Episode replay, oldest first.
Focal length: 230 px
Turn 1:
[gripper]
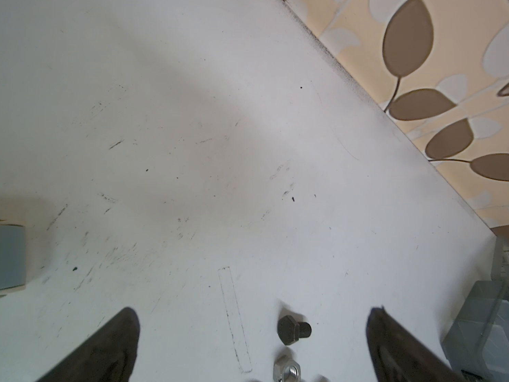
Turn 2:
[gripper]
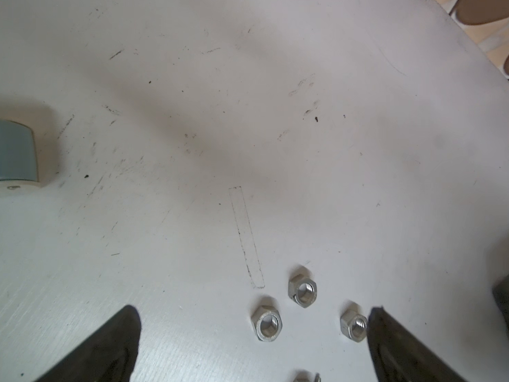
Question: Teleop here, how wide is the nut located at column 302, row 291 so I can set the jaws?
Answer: Just about 0.030 meters.

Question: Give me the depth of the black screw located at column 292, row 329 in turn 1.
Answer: 0.222 meters.

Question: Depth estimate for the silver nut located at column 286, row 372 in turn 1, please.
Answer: It's about 0.218 meters away.

